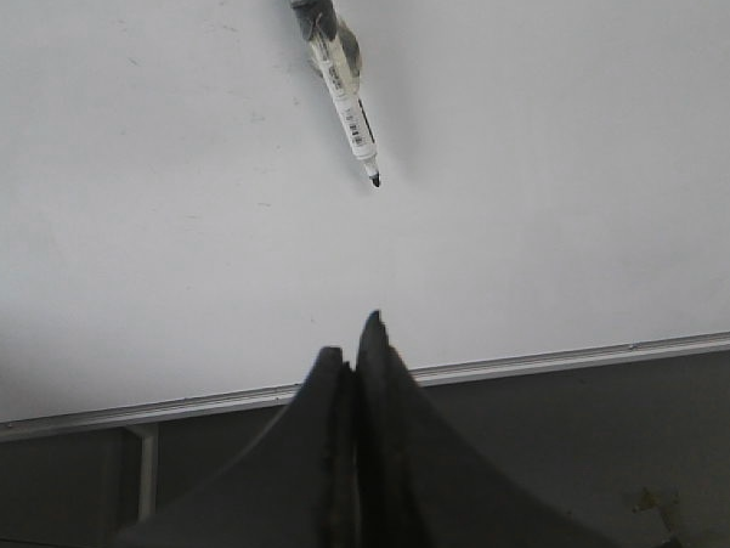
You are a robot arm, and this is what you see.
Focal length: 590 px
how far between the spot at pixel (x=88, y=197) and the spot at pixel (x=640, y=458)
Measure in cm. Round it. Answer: About 109 centimetres.
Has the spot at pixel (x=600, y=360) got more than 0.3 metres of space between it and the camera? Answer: Yes.
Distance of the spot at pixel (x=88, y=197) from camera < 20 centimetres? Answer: No.
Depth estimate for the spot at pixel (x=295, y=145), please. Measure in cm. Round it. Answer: About 36 centimetres.
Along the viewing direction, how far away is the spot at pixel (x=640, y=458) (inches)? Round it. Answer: About 44 inches.
